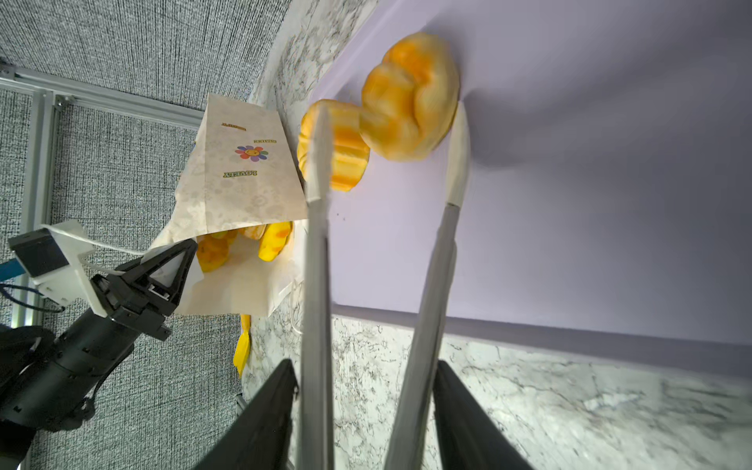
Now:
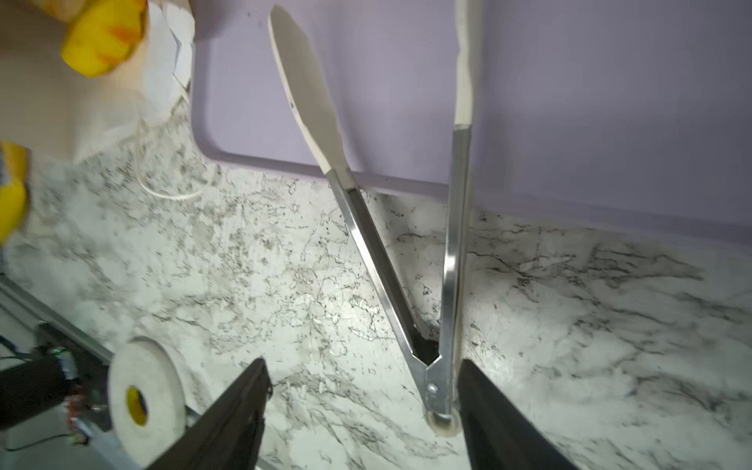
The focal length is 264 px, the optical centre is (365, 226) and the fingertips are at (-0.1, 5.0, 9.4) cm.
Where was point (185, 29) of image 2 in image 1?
[306, 224]
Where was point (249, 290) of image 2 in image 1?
[367, 416]
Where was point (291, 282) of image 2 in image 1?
[393, 411]
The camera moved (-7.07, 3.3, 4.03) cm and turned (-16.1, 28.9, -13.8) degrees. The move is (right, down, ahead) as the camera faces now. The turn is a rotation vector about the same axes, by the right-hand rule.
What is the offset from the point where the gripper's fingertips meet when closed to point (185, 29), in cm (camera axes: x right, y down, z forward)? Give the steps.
In image 1: (306, 224)
Lens distortion: small, but non-square pixels can throw off triangulation
Depth by eye ≈ 20.5 cm
Right of the camera ≈ -14.0 cm
Down from the camera ≈ -14.3 cm
Offset = (right, down, depth) - fingertips = (-14.0, -14.3, 20.5) - (-0.1, 5.0, 9.4) = (-13.9, -19.3, 11.1) cm
Would closing now pinch that exact spot? no
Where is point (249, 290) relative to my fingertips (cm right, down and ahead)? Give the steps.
In image 1: (367, 416)
Lens distortion: small
With the camera's turn undone = (367, 416) rotated by (16.1, -28.9, 13.8) degrees = (193, 320)
Shift in x = 193 - 249 = -56 px
Pixels from centre = 193 - 365 = -172 px
Depth = (focal length * move right - pixels from centre * move ahead) / shift = (264 * (-7.07) - (-172) * 4.03) / (-56) = (-1866.48 - (-693.16)) / (-56) = -1173.32 / (-56) = 21.0 cm
Right of the camera ≈ -9.2 cm
Down from the camera ≈ 4.8 cm
Offset = (right, down, depth) - fingertips = (-9.2, 4.8, 21.0) - (-0.1, 5.0, 9.4) = (-9.1, -0.2, 11.6) cm
Would closing now pinch that exact spot? no
